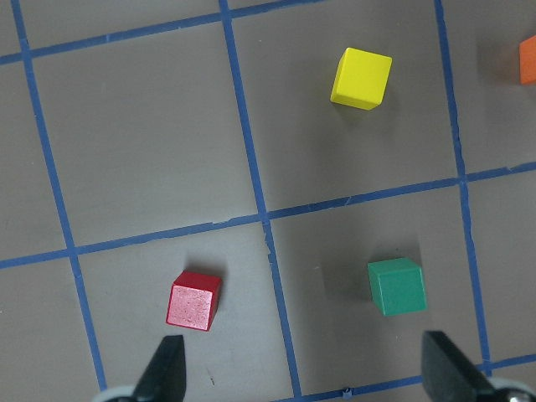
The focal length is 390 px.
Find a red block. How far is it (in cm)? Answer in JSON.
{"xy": [194, 296], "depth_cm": 42.4}
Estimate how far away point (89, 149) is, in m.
0.462
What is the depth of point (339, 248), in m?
0.472
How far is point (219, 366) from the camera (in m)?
0.487
